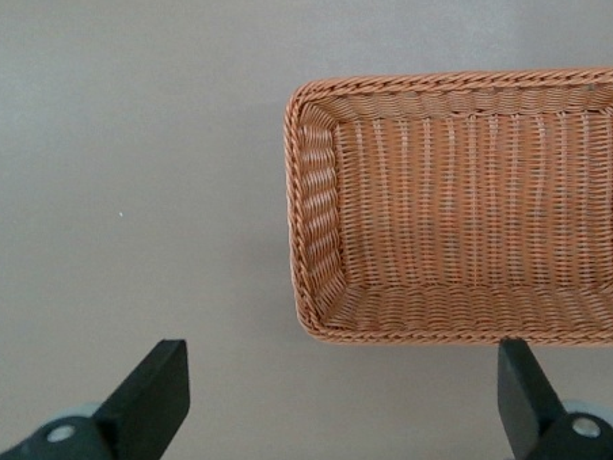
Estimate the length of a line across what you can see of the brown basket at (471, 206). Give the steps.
Actual span ≈ 23.9 cm
Edge pixels: (481, 72), (484, 342)
Apparent span = sqrt((484 - 481)^2 + (342 - 72)^2) = 270 px
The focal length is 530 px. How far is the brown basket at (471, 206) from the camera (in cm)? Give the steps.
Depth = focal length * actual span / apparent span = 530 * 23.9 / 270 = 46.9 cm
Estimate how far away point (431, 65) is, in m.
0.52
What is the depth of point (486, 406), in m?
0.53
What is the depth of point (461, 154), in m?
0.52
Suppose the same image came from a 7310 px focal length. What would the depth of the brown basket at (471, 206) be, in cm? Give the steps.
Depth = focal length * actual span / apparent span = 7310 * 23.9 / 270 = 647.1 cm
